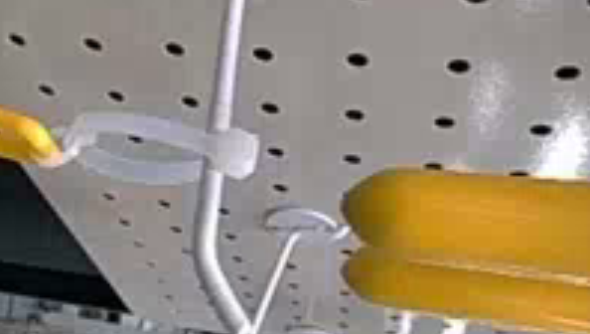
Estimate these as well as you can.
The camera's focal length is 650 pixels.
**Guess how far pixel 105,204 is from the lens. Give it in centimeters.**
32.0 cm.

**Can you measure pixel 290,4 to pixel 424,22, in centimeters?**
3.7 cm.

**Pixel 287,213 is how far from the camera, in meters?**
0.292 m.

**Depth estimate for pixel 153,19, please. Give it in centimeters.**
19.4 cm.

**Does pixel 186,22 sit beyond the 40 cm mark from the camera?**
No.

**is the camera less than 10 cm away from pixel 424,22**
No.

